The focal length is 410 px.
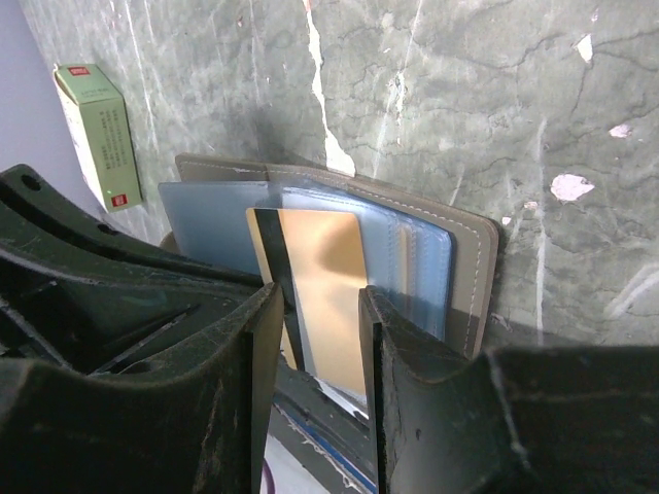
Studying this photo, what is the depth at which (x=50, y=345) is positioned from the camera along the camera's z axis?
0.490ft

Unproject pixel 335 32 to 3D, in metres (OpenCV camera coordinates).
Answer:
(-0.001, -0.066, 0.125)

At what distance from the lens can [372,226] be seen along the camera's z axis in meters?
0.133

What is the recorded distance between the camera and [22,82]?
482 millimetres

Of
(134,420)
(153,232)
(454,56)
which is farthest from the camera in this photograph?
(153,232)

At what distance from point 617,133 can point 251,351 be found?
95 millimetres

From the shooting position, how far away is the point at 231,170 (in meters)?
0.184

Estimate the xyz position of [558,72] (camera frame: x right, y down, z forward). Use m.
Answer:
(0.047, -0.036, 0.084)

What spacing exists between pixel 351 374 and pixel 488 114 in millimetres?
121

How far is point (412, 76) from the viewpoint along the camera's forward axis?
0.365 feet

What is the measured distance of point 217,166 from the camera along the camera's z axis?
189 mm

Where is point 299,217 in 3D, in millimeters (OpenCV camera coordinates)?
(-14, -10, 149)

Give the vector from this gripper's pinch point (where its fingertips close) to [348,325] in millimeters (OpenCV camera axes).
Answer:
(8, 16, 13)

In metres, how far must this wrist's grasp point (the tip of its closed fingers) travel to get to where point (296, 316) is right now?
0.035

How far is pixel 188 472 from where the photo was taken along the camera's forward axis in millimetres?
65

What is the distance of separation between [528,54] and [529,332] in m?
0.073

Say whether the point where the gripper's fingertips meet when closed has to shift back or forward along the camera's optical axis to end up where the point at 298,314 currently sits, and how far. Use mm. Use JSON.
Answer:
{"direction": "forward", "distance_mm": 26}

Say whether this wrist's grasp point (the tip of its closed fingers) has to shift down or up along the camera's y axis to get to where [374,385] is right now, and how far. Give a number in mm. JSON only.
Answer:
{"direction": "down", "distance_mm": 21}

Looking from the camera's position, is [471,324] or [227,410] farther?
[471,324]

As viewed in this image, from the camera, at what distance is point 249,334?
0.101m

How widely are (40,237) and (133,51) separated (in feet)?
0.553

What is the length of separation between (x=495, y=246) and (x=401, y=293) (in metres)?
0.038

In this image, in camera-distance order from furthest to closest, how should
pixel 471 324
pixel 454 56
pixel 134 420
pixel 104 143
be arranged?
pixel 104 143 > pixel 471 324 > pixel 454 56 > pixel 134 420

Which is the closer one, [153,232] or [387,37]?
[387,37]

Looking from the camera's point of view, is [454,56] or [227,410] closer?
[227,410]

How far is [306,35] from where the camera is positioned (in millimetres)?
135
